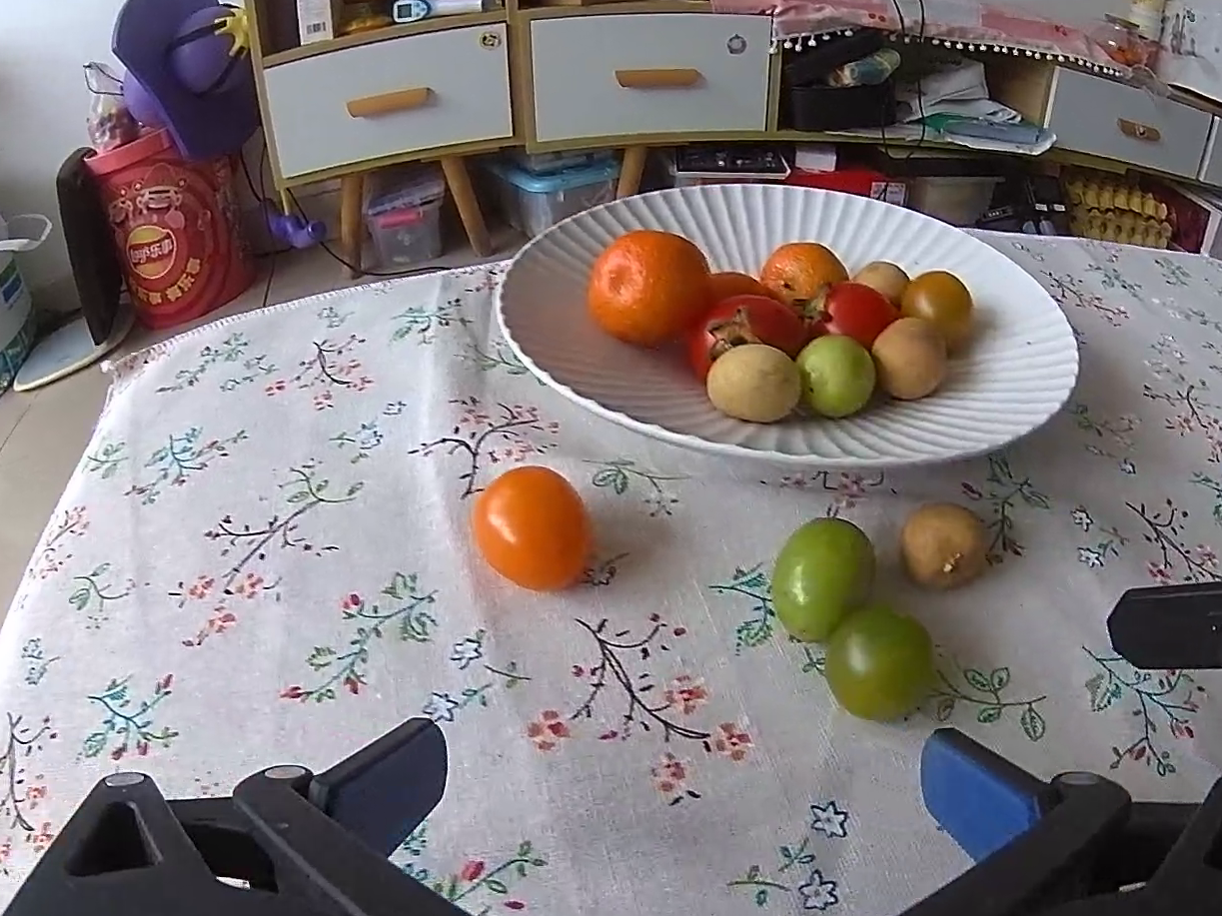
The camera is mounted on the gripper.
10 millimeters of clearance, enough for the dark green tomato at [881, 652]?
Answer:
no
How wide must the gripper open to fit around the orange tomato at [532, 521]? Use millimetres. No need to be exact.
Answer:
30
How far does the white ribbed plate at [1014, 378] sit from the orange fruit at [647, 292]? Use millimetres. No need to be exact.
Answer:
125
